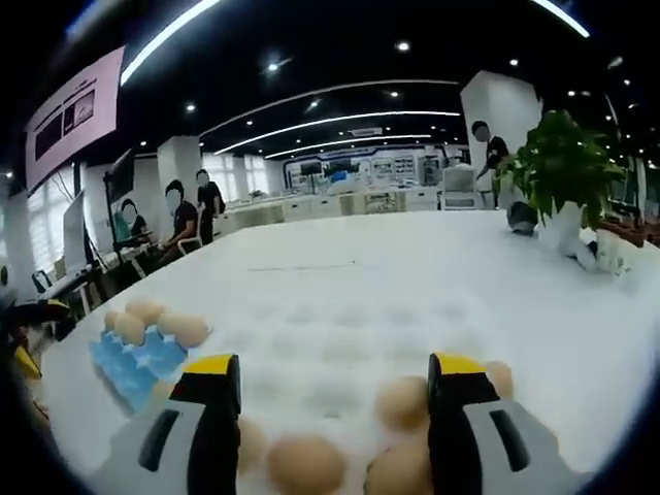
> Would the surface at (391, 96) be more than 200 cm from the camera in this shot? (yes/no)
yes
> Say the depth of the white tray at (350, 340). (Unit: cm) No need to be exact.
approx. 20 cm
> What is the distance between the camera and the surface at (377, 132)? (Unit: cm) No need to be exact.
approx. 494 cm
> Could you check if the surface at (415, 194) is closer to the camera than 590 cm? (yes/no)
yes
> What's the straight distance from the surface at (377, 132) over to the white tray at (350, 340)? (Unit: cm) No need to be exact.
approx. 588 cm
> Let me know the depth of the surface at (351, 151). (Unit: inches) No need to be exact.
approx. 205 in
